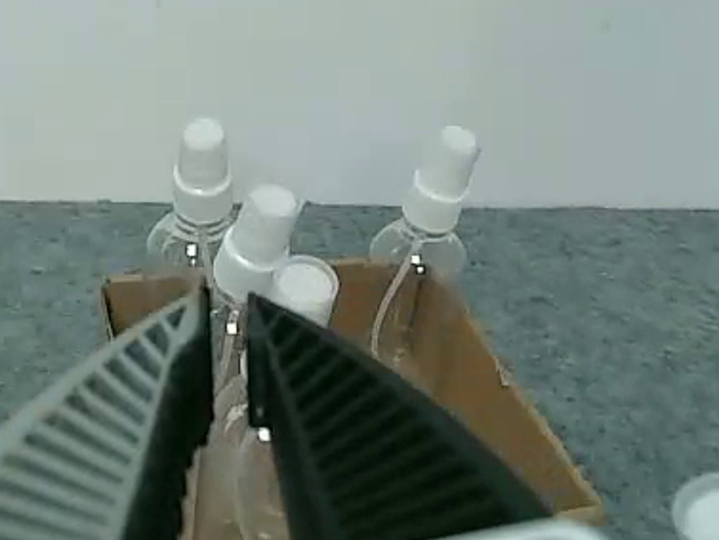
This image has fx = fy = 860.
[request] Quick check: width of the cap at pixel (433, 199)?
[reply] Roughly 2.4 centimeters.
[request] So how far away from us is the cardboard box in this picture?
[reply] Roughly 40.2 centimeters.
[request] Length of the cap at pixel (433, 199) (longest side)?
[reply] Roughly 5.3 centimeters.
[request] What depth does the camera see the cap at pixel (433, 199) at?
[reply] Roughly 39.6 centimeters.
